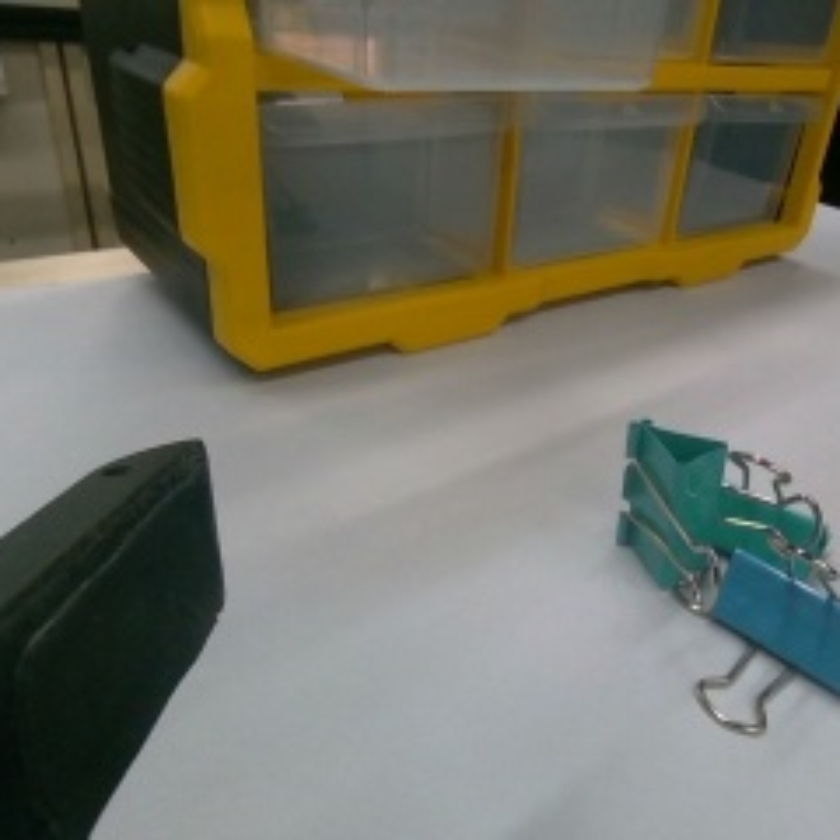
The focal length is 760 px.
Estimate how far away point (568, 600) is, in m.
0.215
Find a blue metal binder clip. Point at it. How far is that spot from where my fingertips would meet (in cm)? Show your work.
Where the fingertips would meet: pixel (565, 470), depth ≈ 11.4 cm
Blue metal binder clip: pixel (761, 582), depth ≈ 20.2 cm
Ahead = object depth - fingertip depth = 20.2 - 11.4 = 8.8 cm
Right of the fingertips ≈ 6.0 cm
Down from the fingertips ≈ 3.6 cm
Total distance = √(ahead² + right² + down²) = √(8.8² + 6.0² + 3.6²) = 11.2 cm
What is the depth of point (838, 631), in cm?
19.0
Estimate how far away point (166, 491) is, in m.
0.081
